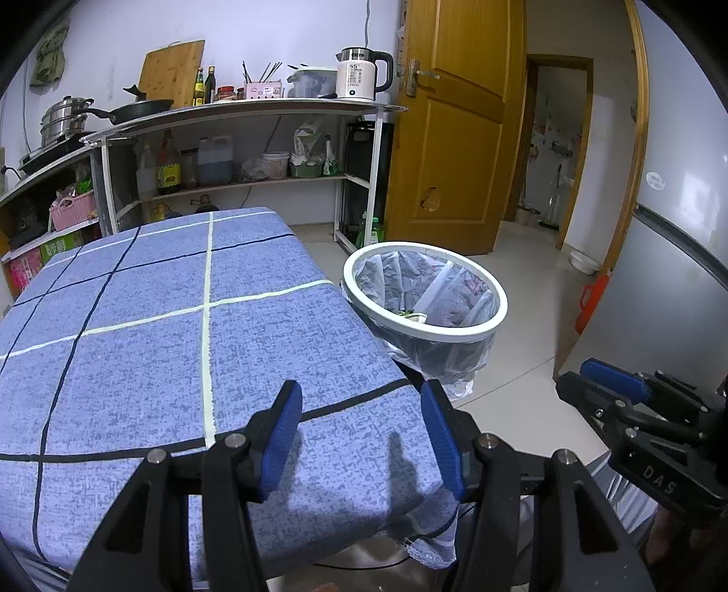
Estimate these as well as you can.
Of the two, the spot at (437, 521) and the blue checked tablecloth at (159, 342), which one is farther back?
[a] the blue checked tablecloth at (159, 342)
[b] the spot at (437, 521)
a
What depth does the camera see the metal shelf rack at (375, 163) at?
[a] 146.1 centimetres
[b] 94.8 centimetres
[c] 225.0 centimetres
b
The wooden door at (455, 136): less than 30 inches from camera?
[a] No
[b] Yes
a
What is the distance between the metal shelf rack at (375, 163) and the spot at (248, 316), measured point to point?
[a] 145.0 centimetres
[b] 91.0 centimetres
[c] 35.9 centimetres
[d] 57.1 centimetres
b
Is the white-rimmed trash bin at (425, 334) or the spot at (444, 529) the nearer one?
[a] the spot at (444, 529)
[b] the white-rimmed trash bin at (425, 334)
a
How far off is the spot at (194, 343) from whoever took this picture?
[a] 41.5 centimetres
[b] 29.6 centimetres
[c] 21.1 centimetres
c
